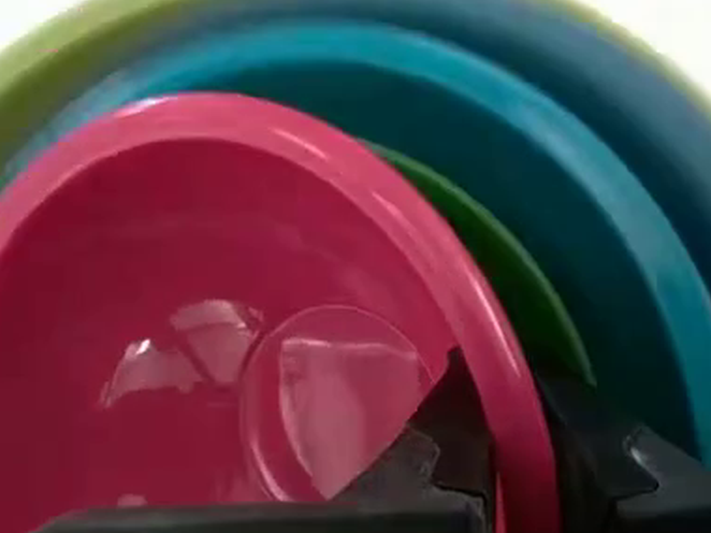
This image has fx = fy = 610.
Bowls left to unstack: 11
**How much greater is the camera distance to the magenta-pink bowl at <188, 309> than to the teal bowl at <597, 242>?**
36 mm.

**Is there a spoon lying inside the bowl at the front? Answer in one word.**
No

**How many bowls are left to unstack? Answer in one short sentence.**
There are 11 bowls left to unstack.

**Work out how far the spot at pixel <588, 367> is from the magenta-pink bowl at <188, 309>.**
85 mm.

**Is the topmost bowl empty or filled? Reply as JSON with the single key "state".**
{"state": "empty"}

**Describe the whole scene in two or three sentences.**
A stack of colourful, shiny bowls is nested together, with a pink one on top and green and blue ones around and beneath it. Dark gripper fingers reach in from the bottom edge, on either side of the pink rim. The background at the upper corners is white.

